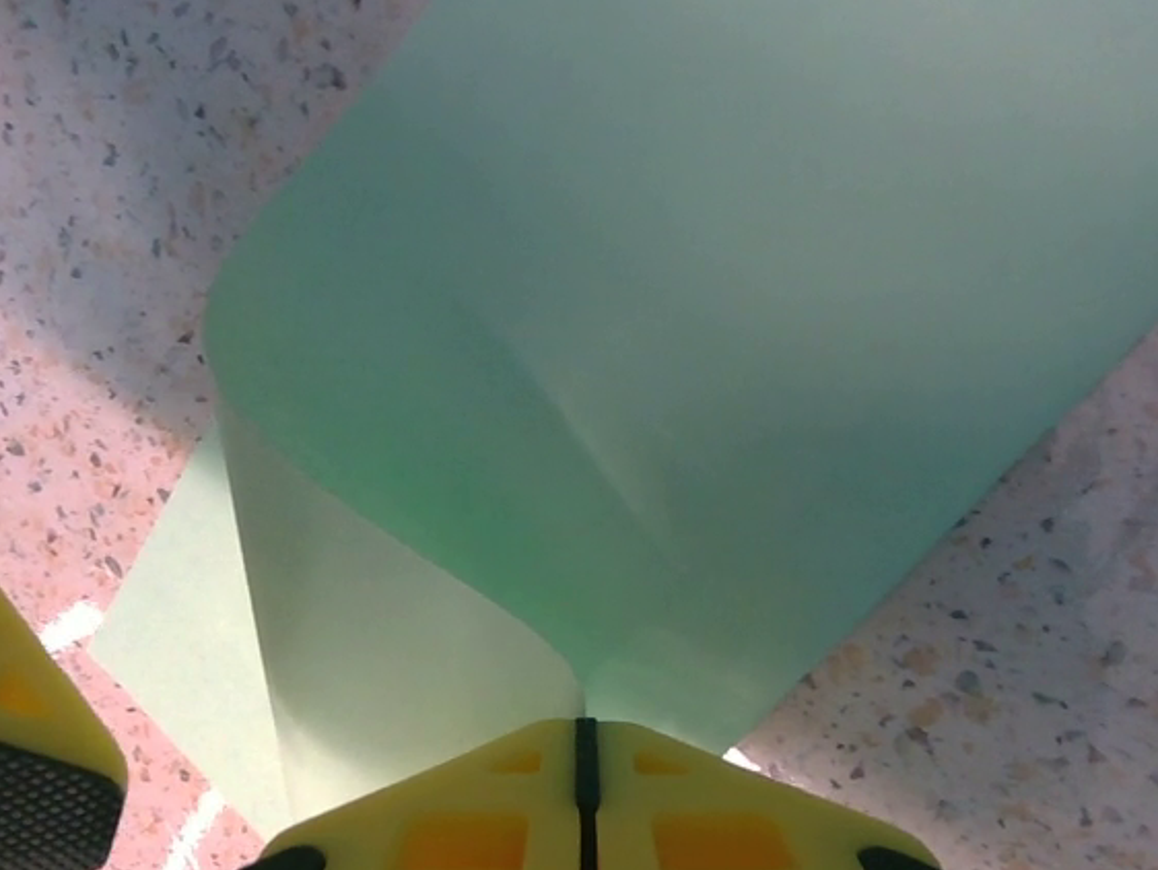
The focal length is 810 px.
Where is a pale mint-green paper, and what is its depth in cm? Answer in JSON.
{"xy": [685, 277], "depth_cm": 10.2}
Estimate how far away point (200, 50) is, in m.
0.12
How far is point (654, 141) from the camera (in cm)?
10.1
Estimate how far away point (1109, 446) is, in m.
0.09
